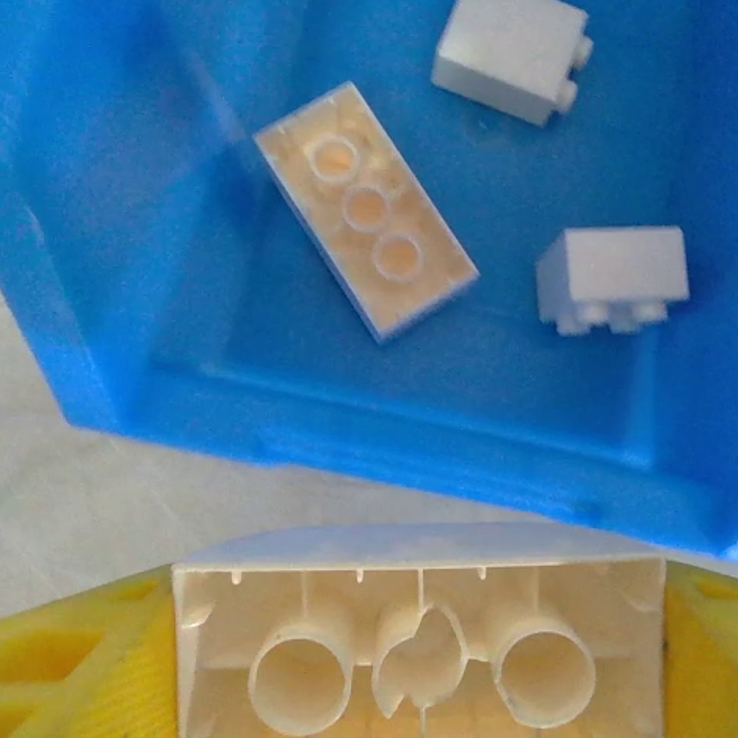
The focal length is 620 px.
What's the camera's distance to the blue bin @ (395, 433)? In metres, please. Roughly 0.131 meters.
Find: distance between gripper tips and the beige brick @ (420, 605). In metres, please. Roughly 0.012 meters.
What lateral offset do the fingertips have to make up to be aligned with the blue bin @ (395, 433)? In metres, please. Left 0.005 meters.
